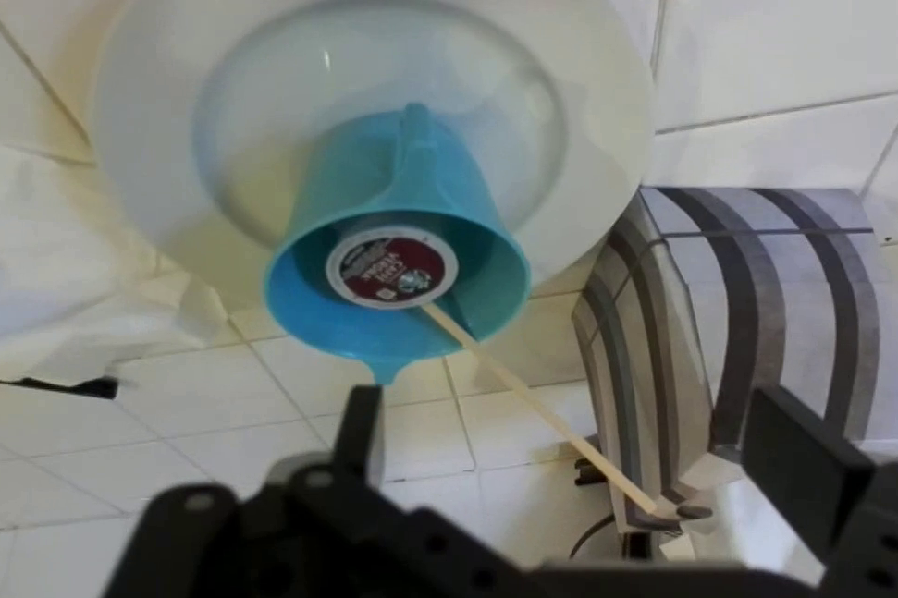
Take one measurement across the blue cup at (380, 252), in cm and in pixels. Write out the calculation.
Physical span ≈ 9.8 cm
Opposite edges: (321, 139), (435, 356)
Span in pixels = √((435 − 321)² + (356 − 139)²) = 245 px
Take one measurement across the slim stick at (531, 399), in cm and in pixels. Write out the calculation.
Physical span ≈ 12.5 cm
Opposite edges: (426, 304), (655, 512)
Span in pixels = √((655 − 426)² + (512 − 304)²) = 309 px
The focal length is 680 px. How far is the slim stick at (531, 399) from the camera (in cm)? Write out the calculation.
Depth = focal length × physical span / span in pixels = 680 × 12.5 / 309 = 27.5 cm
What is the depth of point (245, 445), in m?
0.53
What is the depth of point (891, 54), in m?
0.26
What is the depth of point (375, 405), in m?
0.14
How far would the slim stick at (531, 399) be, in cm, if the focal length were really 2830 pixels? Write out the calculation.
Depth = focal length × physical span / span in pixels = 2830 × 12.5 / 309 = 114.5 cm
